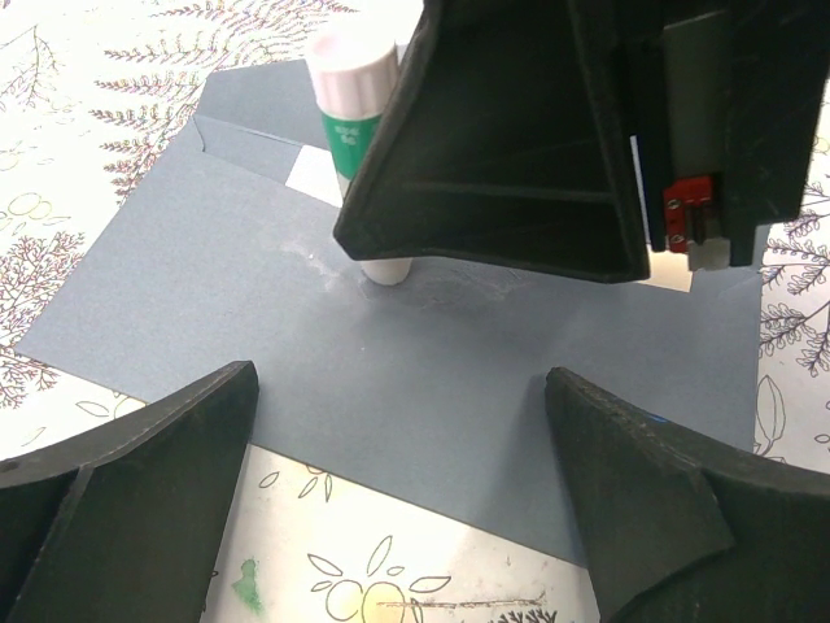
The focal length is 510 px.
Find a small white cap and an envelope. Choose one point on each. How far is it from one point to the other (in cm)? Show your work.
Small white cap: at (353, 52), depth ~ 10.6 cm
Envelope: at (402, 390), depth ~ 15.2 cm
Offset in the image plane ~ 7.8 cm
Depth offset = 15.2 - 10.6 = 4.6 cm
Distance = sqrt(offset in the image plane**2 + depth offset**2) = sqrt(7.8**2 + 4.6**2) = 9.1 cm
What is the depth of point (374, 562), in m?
0.132
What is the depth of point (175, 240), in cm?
17.6
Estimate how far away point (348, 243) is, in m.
0.139
